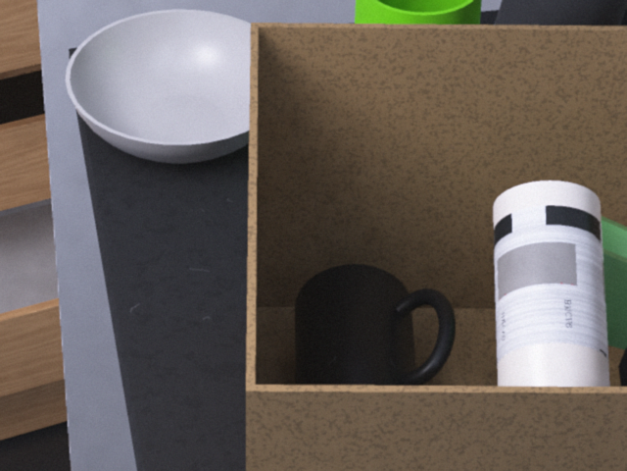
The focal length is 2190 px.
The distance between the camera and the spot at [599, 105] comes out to one hundred thirty centimetres.
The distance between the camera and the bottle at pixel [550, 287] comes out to one hundred fifteen centimetres.
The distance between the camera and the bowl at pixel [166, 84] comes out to one hundred fifty-seven centimetres.
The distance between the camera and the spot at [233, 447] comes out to one hundred thirty-one centimetres.
